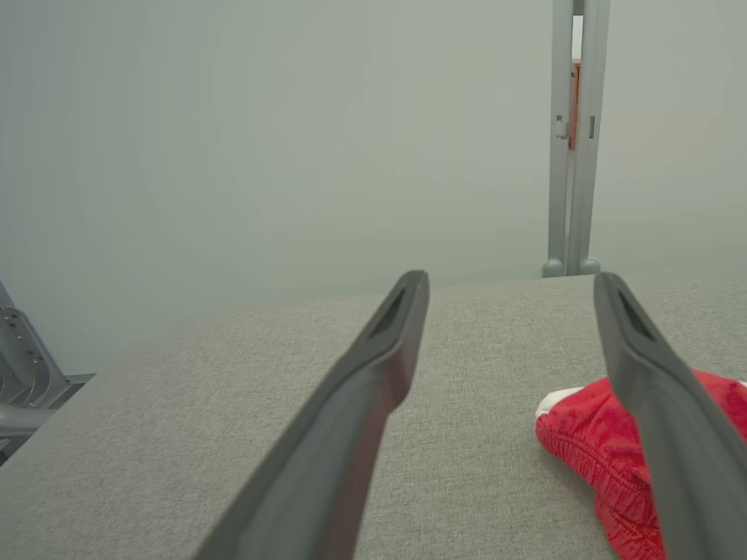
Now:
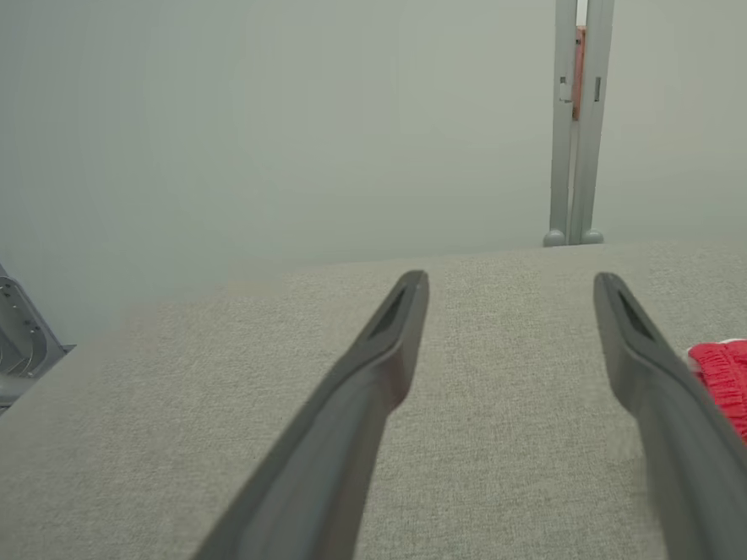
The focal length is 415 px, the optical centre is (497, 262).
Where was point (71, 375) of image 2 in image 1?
[92, 406]
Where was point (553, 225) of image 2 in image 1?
[551, 254]
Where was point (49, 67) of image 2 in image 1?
[66, 104]
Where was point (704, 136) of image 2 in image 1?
[694, 168]
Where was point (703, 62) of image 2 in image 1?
[691, 100]
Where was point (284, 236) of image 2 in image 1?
[289, 266]
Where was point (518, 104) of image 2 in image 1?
[516, 139]
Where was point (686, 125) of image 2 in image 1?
[677, 158]
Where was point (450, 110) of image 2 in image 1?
[452, 145]
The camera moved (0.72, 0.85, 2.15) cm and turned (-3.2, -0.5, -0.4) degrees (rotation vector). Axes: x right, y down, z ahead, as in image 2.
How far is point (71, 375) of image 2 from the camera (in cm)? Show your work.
Match in image 1: (92, 406)
Lens distortion: too large to triangulate
Estimated depth ≈ 30.5 cm
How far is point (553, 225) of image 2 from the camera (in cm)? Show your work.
Match in image 1: (551, 254)
Lens distortion: small
With the camera's turn undone = (551, 254) rotated by (3.2, 0.5, 0.4) degrees = (555, 231)
Disparity in y = 231 − 225 = 6 px, too small to triangulate
Estimated depth ≈ 76.0 cm
